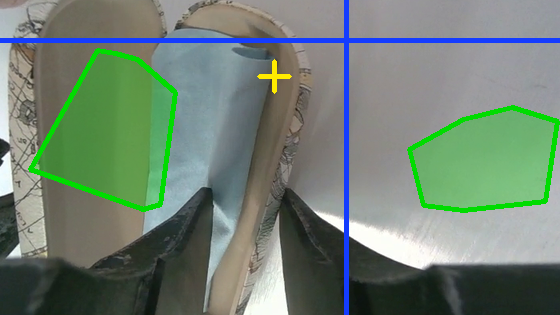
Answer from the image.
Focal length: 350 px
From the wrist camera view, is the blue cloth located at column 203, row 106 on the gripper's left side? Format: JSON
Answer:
{"answer": true}
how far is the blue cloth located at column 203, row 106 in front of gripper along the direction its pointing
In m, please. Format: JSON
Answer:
{"answer_m": 0.010}
